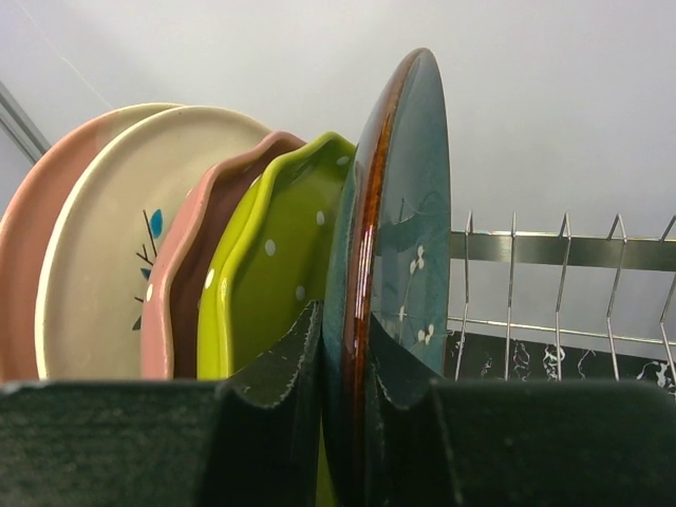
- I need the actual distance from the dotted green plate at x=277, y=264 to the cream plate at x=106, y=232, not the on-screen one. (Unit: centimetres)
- 7 centimetres
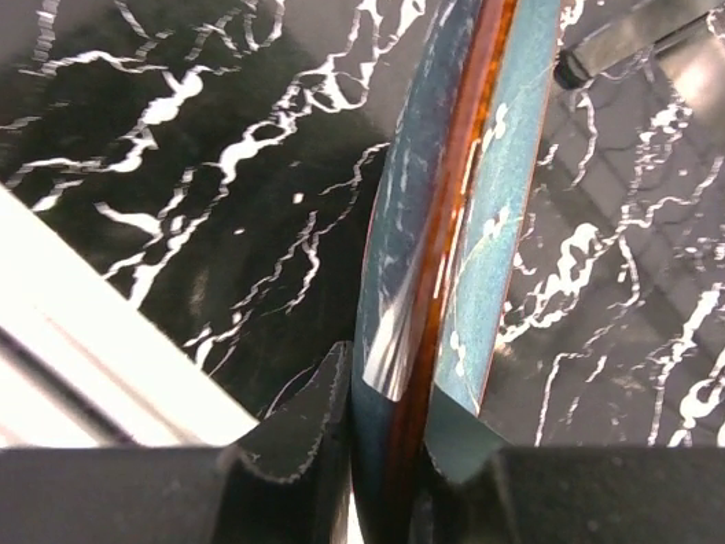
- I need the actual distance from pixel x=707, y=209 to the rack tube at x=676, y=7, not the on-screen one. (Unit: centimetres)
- 15 centimetres
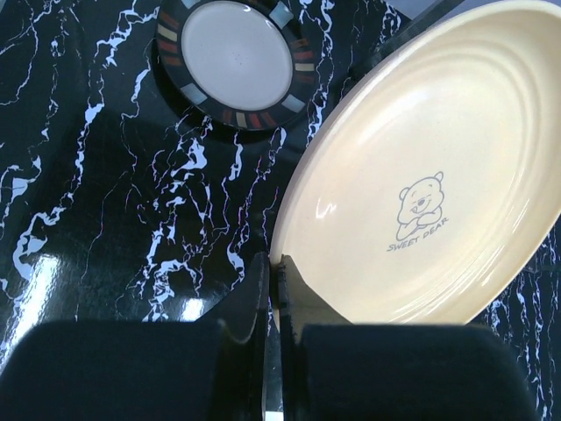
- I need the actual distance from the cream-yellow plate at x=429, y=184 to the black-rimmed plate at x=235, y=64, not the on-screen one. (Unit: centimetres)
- 37 centimetres
